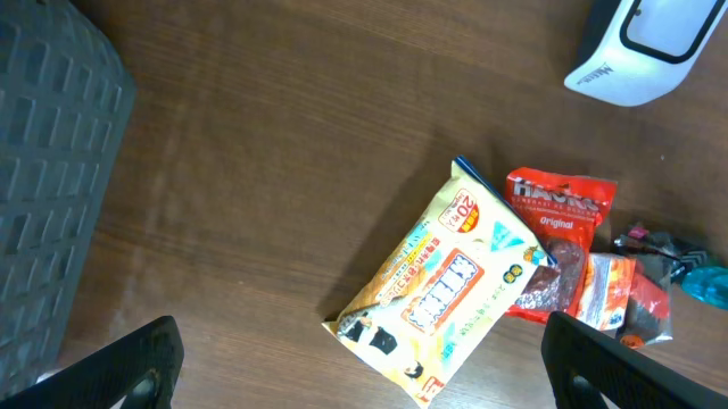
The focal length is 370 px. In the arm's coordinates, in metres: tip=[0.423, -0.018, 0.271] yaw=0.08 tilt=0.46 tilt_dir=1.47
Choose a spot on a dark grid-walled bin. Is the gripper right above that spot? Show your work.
Dark grid-walled bin: at (66, 84)
Going straight down, the gripper lands at: (339, 236)
Gap right in the image ≈ -0.180 m
Gap up in the image ≈ 0.109 m
Image right, in the arm's axes = (cos(yaw), sin(yaw)) = (cos(0.08), sin(0.08)) = (0.997, 0.080)
Image up, in the arm's axes = (-sin(yaw), cos(yaw)) = (-0.080, 0.997)
Move = gap right · image right + gap up · image up = -0.180 · (0.997, 0.080) + 0.109 · (-0.080, 0.997) = (-0.188, 0.094) m
New position = tip + move = (0.423, -0.018) + (-0.188, 0.094) = (0.235, 0.076) m
Length of the move = √((-0.188)² + 0.094²) = 0.210 m
Lined up (within 0.02 m)? 0.210 ≥ 0.02, so no
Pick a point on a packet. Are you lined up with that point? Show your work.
Packet: at (451, 278)
Going straight down, the gripper lands at: (339, 236)
Gap right in the image ≈ 0.104 m
Gap up in the image ≈ -0.035 m
Image right, in the arm's axes = (cos(yaw), sin(yaw)) = (cos(0.08), sin(0.08)) = (0.997, 0.080)
Image up, in the arm's axes = (-sin(yaw), cos(yaw)) = (-0.080, 0.997)
Move = gap right · image right + gap up · image up = 0.104 · (0.997, 0.080) + (-0.035) · (-0.080, 0.997) = (0.106, -0.027) m
New position = tip + move = (0.423, -0.018) + (0.106, -0.027) = (0.529, -0.045) m
Length of the move = √(0.106² + (-0.027)²) = 0.109 m
Lined up (within 0.02 m)? 0.109 ≥ 0.02, so no
